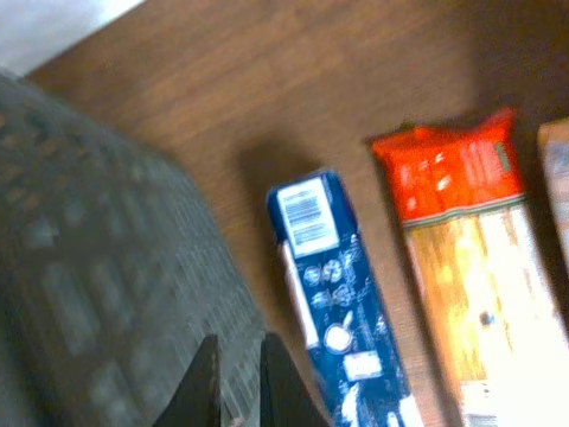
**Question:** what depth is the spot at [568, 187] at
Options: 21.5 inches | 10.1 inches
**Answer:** 10.1 inches

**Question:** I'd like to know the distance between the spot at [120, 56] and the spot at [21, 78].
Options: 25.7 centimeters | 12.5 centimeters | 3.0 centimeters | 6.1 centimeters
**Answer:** 12.5 centimeters

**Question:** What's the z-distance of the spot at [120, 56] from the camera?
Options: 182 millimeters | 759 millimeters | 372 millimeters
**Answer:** 372 millimeters

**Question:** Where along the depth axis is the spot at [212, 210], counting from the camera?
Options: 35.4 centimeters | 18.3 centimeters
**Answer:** 35.4 centimeters

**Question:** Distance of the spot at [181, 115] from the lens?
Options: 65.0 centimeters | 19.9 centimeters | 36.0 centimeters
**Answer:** 36.0 centimeters

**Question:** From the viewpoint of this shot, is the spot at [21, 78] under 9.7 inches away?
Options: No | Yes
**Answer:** No

